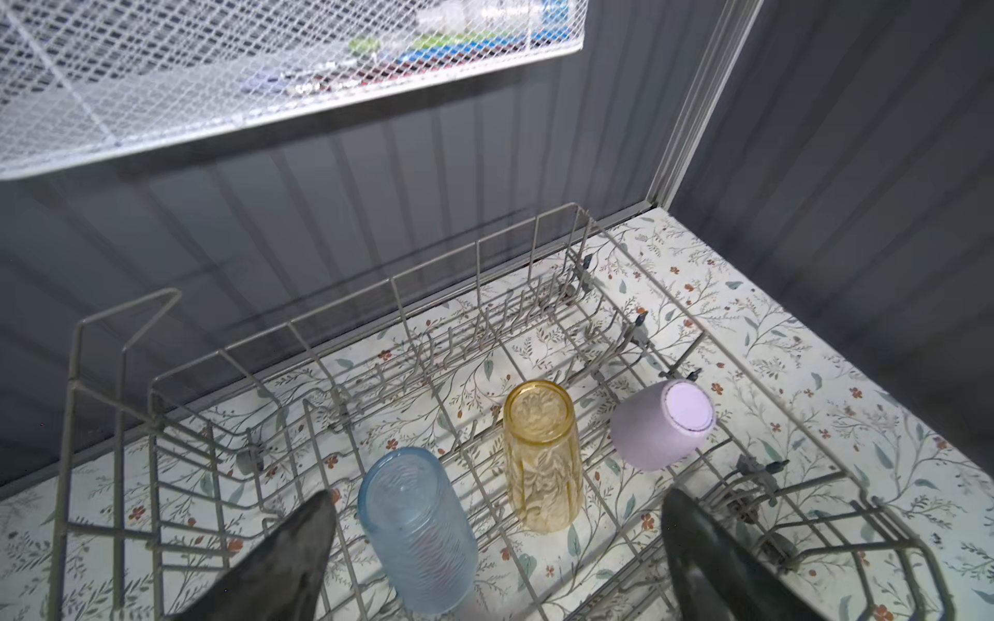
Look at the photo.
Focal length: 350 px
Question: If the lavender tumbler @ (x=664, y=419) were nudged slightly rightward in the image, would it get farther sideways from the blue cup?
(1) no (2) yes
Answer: (2)

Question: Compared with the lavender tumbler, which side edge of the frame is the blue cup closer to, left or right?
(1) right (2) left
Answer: (2)

